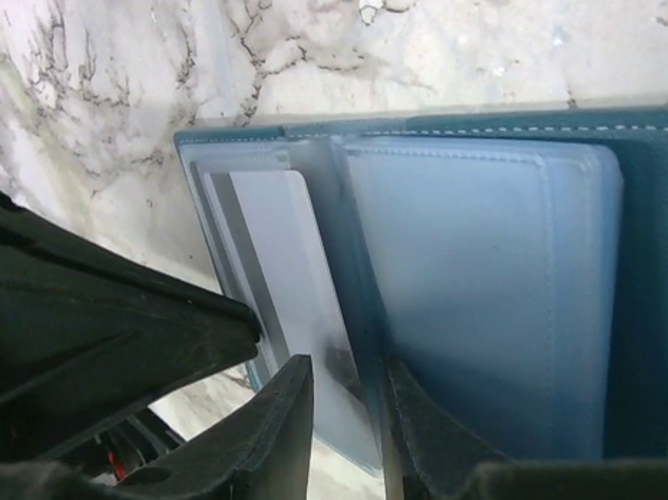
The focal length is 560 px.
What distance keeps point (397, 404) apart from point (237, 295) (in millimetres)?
99

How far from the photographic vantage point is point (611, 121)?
8.8 cm

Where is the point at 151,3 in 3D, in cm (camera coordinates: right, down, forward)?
(-5.8, -7.9, 18.9)

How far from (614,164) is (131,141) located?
202mm

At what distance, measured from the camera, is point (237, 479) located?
2.77 inches

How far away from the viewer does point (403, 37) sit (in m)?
0.117

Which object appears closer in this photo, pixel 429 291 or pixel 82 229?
pixel 429 291

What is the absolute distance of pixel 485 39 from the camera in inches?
4.07

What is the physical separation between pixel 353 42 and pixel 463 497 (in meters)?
0.111

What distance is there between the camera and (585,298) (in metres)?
0.088

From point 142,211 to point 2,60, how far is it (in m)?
0.158

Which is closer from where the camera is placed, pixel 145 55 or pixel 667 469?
pixel 667 469

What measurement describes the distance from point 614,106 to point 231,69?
0.112m

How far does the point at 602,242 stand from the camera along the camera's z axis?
84mm

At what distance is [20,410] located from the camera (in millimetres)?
167

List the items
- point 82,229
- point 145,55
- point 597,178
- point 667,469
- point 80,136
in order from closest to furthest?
point 667,469
point 597,178
point 145,55
point 80,136
point 82,229

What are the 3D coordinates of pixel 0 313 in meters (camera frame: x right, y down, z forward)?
(-0.089, 0.017, 0.154)

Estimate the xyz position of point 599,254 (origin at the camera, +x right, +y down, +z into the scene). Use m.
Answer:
(0.041, 0.001, 0.085)

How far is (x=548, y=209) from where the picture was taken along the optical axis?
3.49 inches

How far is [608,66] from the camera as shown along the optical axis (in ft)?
0.290

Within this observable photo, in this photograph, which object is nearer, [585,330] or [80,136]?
[585,330]

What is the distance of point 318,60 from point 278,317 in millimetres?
74

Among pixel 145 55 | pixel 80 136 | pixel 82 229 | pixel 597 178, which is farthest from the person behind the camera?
pixel 82 229
